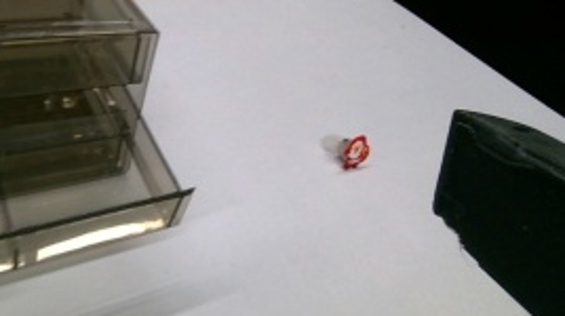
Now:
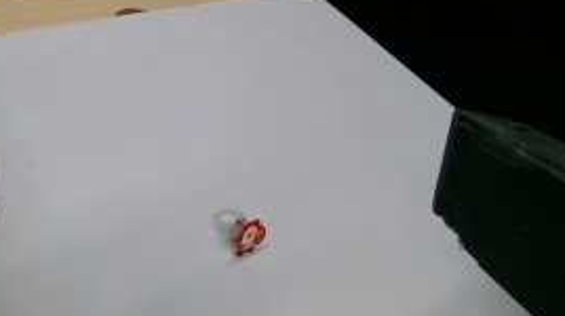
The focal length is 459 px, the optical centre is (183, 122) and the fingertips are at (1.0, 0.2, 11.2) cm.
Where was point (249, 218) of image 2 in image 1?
[356, 134]
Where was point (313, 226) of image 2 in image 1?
[408, 159]
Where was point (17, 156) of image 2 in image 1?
[155, 79]
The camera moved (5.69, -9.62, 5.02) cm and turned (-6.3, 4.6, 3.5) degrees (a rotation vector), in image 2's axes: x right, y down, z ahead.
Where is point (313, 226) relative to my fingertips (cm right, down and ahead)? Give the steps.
In image 1: (408, 159)
Lens distortion: small
With the camera's turn undone = (408, 159) rotated by (6.3, -4.6, -3.5) degrees = (364, 96)
Disparity in y = 96 - 226 = -130 px
Pixels from centre = 96 - 122 = -26 px
Depth = (focal length * move down - pixels from centre * move ahead) / disparity = (459 * (-9.62) - (-26) * 5.02) / (-130) = (-4415.58 - (-130.52)) / (-130) = -4285.06 / (-130) = 33.0 cm
Right of the camera = (x - centre x) * depth / focal length = (313 - 183) * 33.0 / 459 = 9.3 cm
Down from the camera = (y - centre y) * depth / focal length = (226 - 122) * 33.0 / 459 = 7.5 cm
From the fingertips = (right, down, depth) - fingertips = (9.3, 7.5, 33.0) - (1.0, 0.2, 11.2) = (8.3, 7.3, 21.8) cm
Between the fingers? no
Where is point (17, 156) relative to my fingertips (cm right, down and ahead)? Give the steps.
In image 1: (155, 79)
Lens distortion: small
With the camera's turn undone = (155, 79) rotated by (6.3, -4.6, -3.5) degrees = (113, 30)
Disparity in y = 30 - 156 = -126 px
Pixels from centre = 30 - 122 = -92 px
Depth = (focal length * move down - pixels from centre * move ahead) / disparity = (459 * (-9.62) - (-92) * 5.02) / (-126) = (-4415.58 - (-461.84)) / (-126) = -3953.74 / (-126) = 31.4 cm
Right of the camera = (x - centre x) * depth / focal length = (17 - 183) * 31.4 / 459 = -11.4 cm
Down from the camera = (y - centre y) * depth / focal length = (156 - 122) * 31.4 / 459 = 2.3 cm
From the fingertips = (right, down, depth) - fingertips = (-11.4, 2.3, 31.4) - (1.0, 0.2, 11.2) = (-12.4, 2.1, 20.2) cm
Between the fingers? no
